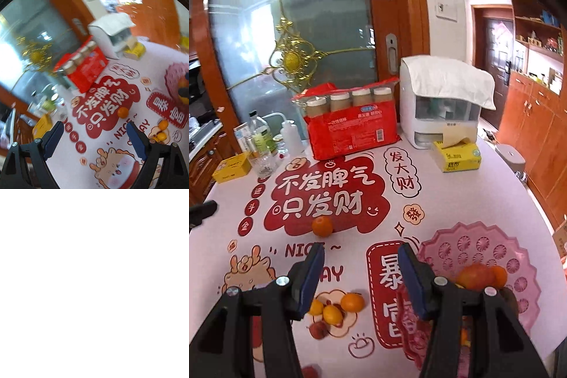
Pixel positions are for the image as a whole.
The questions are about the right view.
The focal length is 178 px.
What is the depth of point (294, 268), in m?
0.089
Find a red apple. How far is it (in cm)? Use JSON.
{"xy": [475, 275], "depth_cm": 22.4}
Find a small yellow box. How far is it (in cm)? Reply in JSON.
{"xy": [232, 167], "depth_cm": 54.6}
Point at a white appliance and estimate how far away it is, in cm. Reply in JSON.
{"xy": [444, 102], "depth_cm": 42.3}
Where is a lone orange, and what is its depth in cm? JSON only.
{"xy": [322, 225], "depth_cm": 35.8}
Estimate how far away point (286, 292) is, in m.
0.071
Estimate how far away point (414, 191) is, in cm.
43.6
